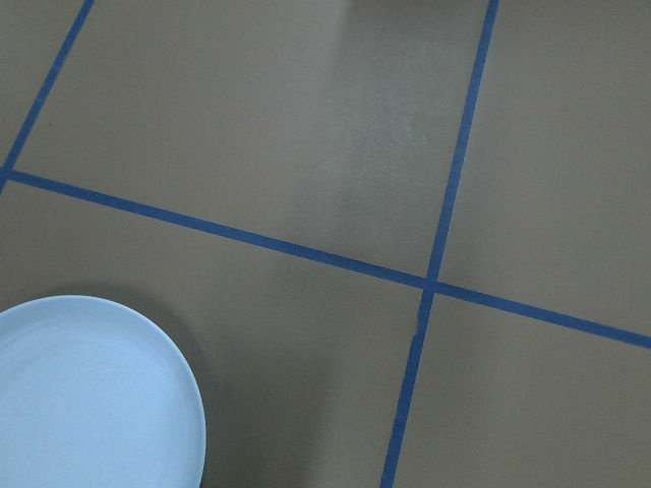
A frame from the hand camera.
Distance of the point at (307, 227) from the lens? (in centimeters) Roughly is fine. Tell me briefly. The depth is 42 cm.
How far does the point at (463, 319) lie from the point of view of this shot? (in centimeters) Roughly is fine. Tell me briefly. Approximately 40 cm.
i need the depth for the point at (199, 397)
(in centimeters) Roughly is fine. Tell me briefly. Approximately 36 cm.
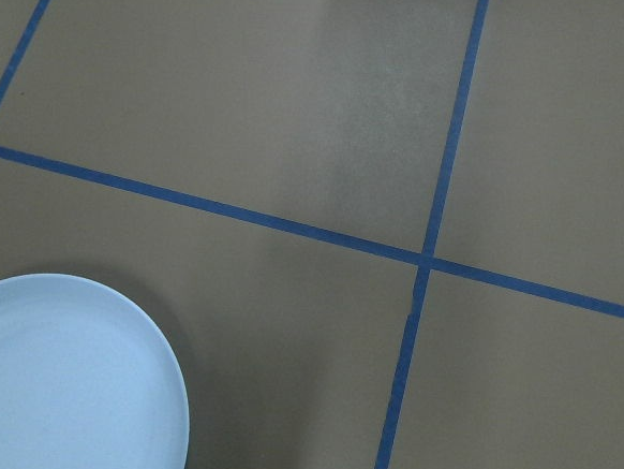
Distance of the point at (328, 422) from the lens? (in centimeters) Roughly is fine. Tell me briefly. The depth is 38 cm.
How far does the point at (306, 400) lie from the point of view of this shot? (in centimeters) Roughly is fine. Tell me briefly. Approximately 38 cm.
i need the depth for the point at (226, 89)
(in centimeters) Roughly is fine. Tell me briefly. Approximately 44 cm.
